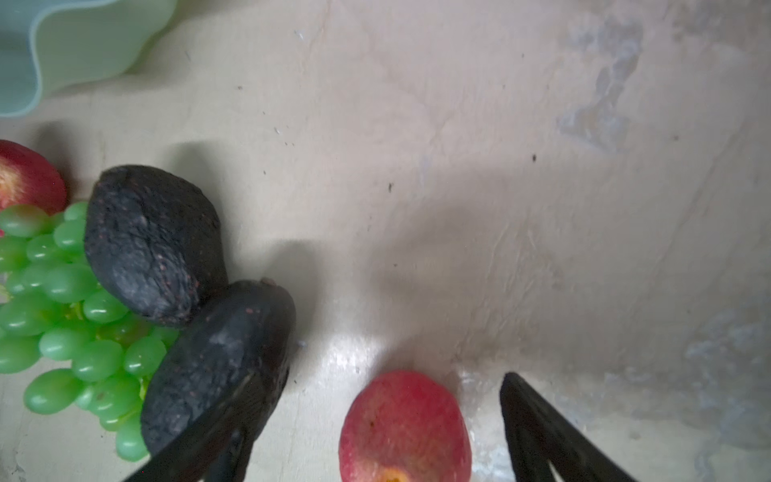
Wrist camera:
**Question:** If a gripper meant to grasp the rightmost of the red apple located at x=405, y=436 or the dark bumpy avocado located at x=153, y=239 in the image slipped onto the other one, which did it end up grasping?
[A] the dark bumpy avocado
[B] the red apple
**Answer:** A

**Question:** Looking from the camera, on which side of the dark bumpy avocado would you find the red apple, left or right?
[A] left
[B] right
**Answer:** B

**Question:** Reading the image from its top edge downward, does the dark bumpy avocado come before the red apple?
[A] yes
[B] no
**Answer:** A

**Question:** After a quarter turn clockwise of the image, which of the red apple or the dark bumpy avocado lies closer to the left edge?
[A] the red apple
[B] the dark bumpy avocado
**Answer:** A

